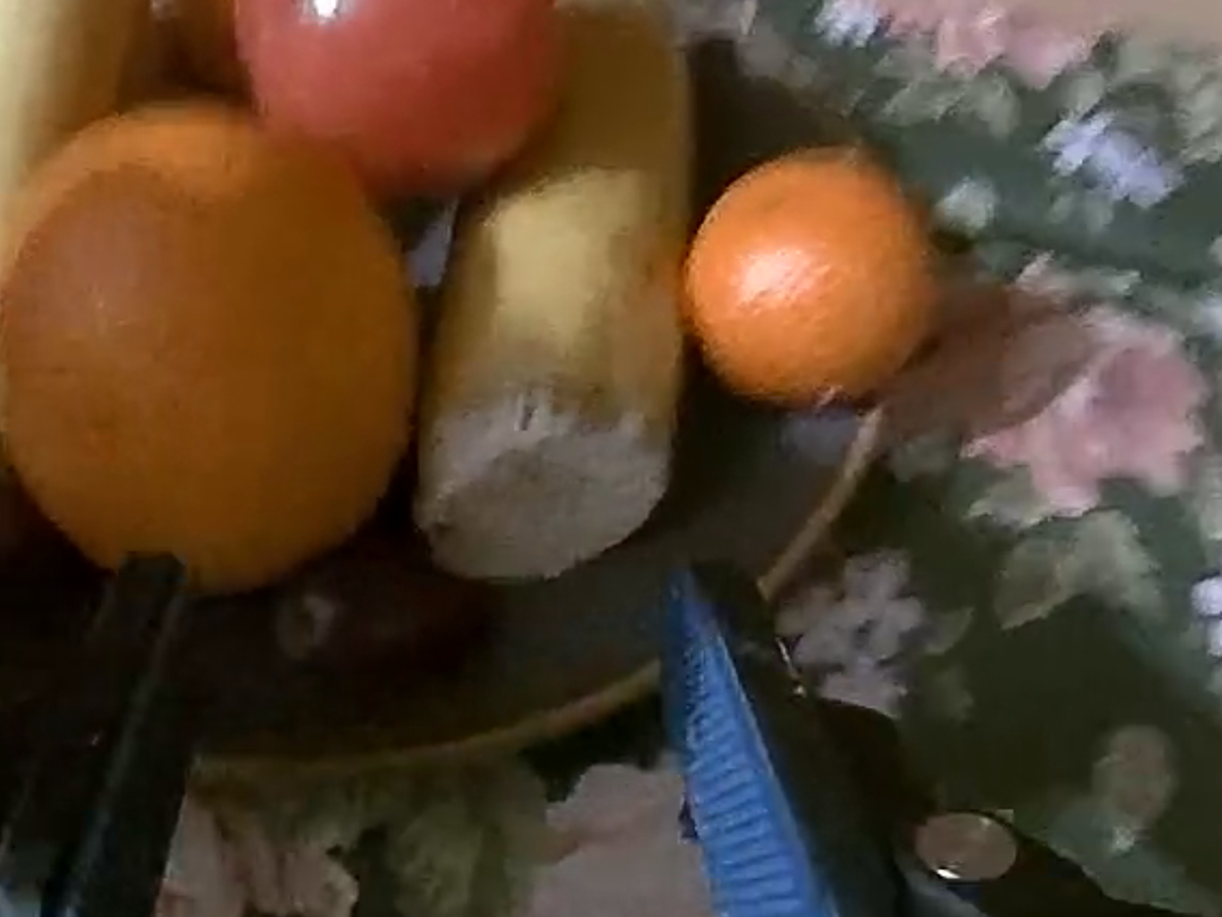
If the robot grabbed at the view's centre and missed the smaller orange at [803, 289], on which side of the smaller orange at [803, 289] did that attempt land, left or right?
left
Which direction, right or left from the camera's perspective, does the large orange at [205, 308] travel if someone pushes it directly away from the smaller orange at [803, 289]?
left
